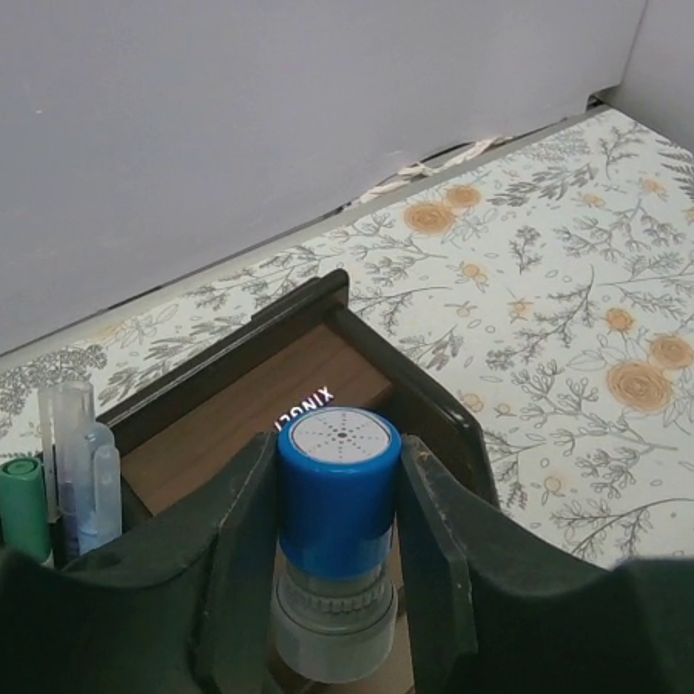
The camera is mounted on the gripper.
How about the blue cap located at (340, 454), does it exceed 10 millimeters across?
Yes.
